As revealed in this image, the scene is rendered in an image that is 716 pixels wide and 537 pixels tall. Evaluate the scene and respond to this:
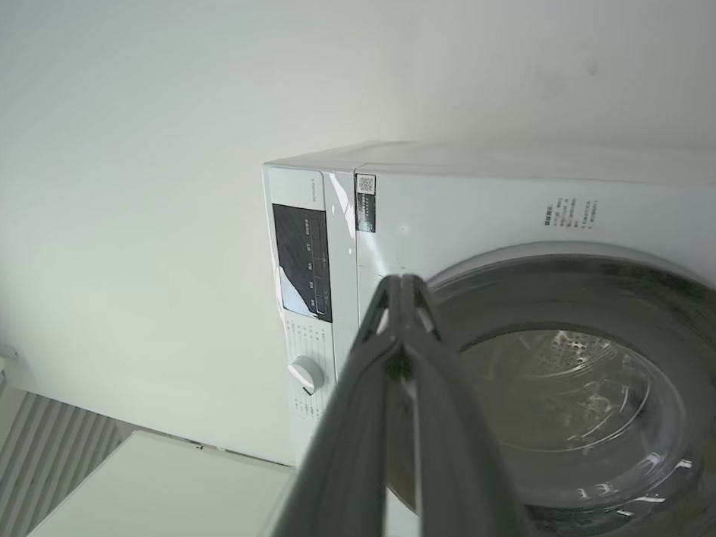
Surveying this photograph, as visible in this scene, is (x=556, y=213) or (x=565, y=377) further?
(x=565, y=377)

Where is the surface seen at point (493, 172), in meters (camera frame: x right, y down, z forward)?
(0.149, -0.106, 0.401)

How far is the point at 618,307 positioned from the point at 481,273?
5.49 inches

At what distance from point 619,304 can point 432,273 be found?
0.20 metres

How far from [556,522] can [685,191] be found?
0.48 m

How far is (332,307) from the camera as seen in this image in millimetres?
510

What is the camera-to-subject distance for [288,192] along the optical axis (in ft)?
1.55

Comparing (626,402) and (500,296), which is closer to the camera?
(500,296)

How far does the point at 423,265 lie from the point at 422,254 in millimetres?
13

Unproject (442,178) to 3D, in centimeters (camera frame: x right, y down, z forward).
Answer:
(9.0, -9.8, 39.8)

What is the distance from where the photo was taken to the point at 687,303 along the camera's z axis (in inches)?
12.50

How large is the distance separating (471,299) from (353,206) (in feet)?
0.57

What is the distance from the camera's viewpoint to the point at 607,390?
48.9cm

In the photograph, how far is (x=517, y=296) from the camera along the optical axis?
1.218 feet

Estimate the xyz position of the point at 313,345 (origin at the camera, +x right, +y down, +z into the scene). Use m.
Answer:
(-0.063, 0.111, 0.549)

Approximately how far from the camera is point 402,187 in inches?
16.38

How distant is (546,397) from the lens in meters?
0.52

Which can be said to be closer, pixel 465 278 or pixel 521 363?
pixel 465 278

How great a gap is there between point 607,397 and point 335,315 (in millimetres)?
399

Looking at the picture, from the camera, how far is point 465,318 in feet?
1.32

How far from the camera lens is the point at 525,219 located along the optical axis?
0.39 meters
